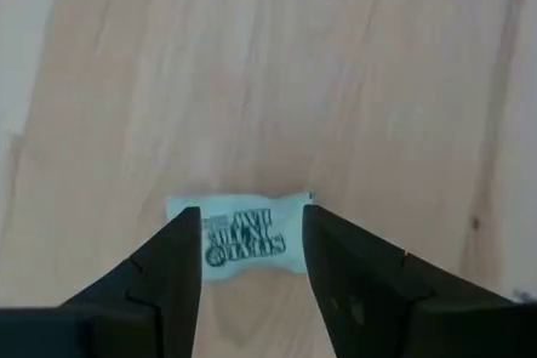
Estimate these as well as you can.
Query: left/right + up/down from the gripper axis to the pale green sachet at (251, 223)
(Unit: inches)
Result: 0.2 inches right, 1.1 inches down
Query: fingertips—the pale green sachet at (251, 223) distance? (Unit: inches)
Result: 2.0 inches
